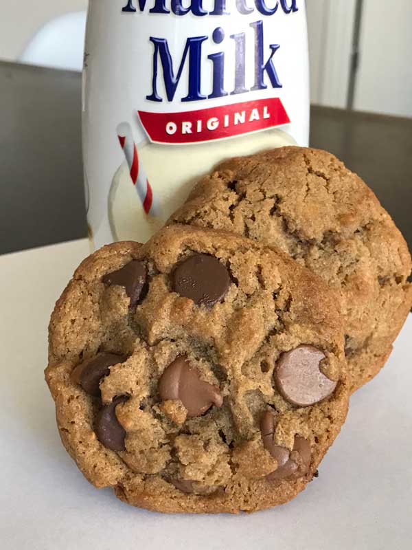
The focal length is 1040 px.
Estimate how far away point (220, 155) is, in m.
0.302
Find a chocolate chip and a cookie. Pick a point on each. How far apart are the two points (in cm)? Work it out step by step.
Chocolate chip: pixel (283, 454), depth ≈ 25.0 cm
Cookie: pixel (196, 372), depth ≈ 25.2 cm
Offset across the image ≈ 2.9 cm
Depth offset = 25.2 − 25.0 = 0.2 cm
Total distance = √(offset across the image² + depth offset²) = √(2.9² + 0.2²) = 2.9 cm
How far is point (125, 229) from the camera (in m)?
0.316
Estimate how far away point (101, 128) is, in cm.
30.7
